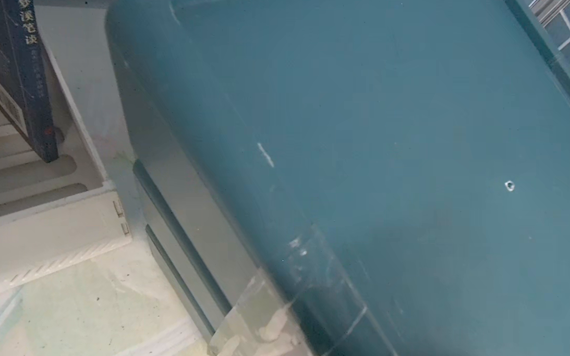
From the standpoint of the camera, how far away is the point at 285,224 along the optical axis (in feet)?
0.297

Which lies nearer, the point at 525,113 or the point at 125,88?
the point at 125,88

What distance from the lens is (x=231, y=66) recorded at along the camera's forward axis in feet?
0.363

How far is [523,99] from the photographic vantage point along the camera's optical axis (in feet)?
0.490

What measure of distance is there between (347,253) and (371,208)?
17 millimetres

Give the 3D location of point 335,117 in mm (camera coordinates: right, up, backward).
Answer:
(17, 18, -114)

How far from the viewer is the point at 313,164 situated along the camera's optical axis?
0.107 m

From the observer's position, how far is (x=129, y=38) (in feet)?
0.357

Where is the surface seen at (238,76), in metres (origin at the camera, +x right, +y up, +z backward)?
(-0.012, 0.027, -0.109)

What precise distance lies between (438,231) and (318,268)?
0.050 metres

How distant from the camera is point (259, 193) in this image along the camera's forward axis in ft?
0.304

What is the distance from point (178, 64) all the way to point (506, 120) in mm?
127

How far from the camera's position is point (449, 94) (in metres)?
0.133

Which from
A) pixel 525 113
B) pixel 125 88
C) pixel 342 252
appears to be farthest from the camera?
pixel 525 113

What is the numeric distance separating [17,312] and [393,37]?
282mm

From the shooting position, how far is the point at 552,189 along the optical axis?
128 millimetres

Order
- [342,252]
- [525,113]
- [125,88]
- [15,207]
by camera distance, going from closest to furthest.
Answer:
[342,252] < [125,88] < [525,113] < [15,207]

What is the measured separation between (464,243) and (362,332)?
5.6 cm

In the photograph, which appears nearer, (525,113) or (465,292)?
(465,292)

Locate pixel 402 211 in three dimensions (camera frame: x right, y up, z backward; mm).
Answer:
(39, -11, -110)

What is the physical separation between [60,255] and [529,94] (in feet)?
0.962

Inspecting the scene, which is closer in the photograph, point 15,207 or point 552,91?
point 552,91

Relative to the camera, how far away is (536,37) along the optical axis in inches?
6.58
